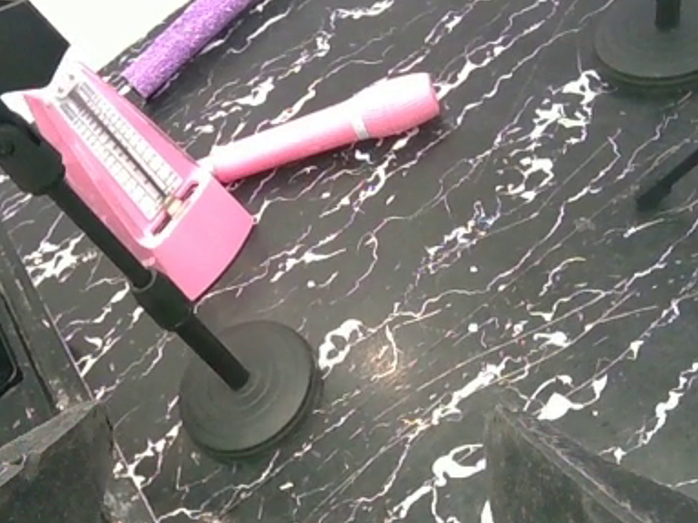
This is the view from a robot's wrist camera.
please estimate depth for the point at (172, 126)
Answer in a sentence.
Answer: The distance from the camera to the point at (172, 126) is 0.745 m.
how far away is the point at (677, 197) from the camera in this shot
Answer in a sentence.
Answer: In camera coordinates, the point at (677, 197) has a depth of 0.506 m.
I want to know how far the point at (13, 20) is from the camera. Answer in a sentence.
Answer: The distance between the lens and the point at (13, 20) is 0.277 m.
